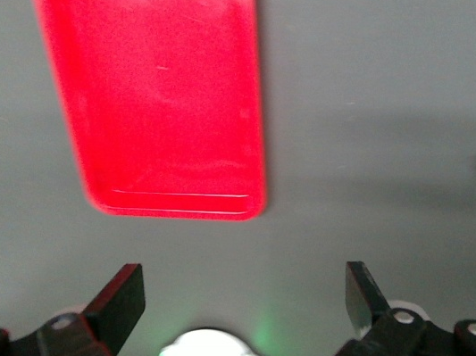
From the tips of the fingers, how far is it to the shallow red plastic tray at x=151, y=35? No need to be exact.
~37 centimeters.
